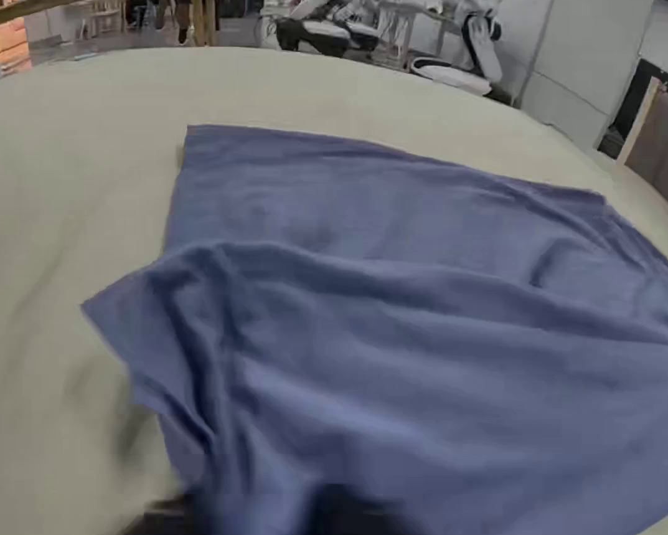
the depth at point (363, 135)? Use a full sentence.
Answer: Looking through the camera, point (363, 135) is about 37.0 cm away.
Say how much deeper point (507, 168) sits than point (45, 421). Use a full sentence.
Answer: The range offset of point (507, 168) beyond point (45, 421) is 32.1 cm.
Is point (98, 199) more than 30 cm from where the picture was taken?
Answer: no
